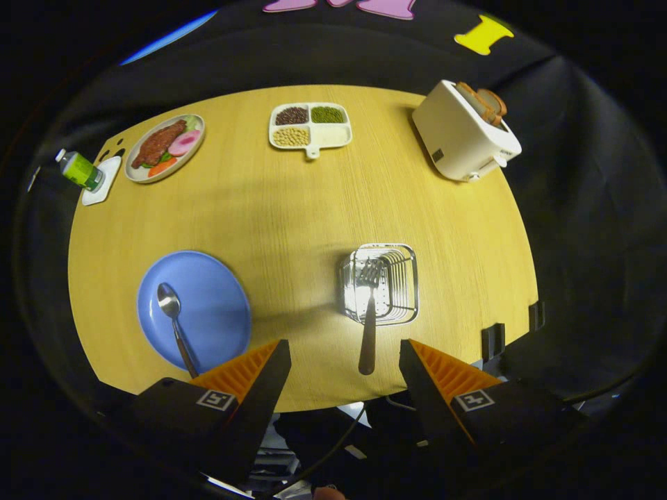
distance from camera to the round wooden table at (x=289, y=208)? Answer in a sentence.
The z-distance from the camera to the round wooden table at (x=289, y=208) is 0.362 m.
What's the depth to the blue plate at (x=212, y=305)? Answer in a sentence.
From where the picture was taken, the blue plate at (x=212, y=305) is about 0.296 m away.
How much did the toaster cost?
Can't tell from the photo.
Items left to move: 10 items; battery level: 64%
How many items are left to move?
10 items
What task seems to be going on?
Sorting or moving tableware, it seems.
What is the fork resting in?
The fork is resting in the metal wire basket.
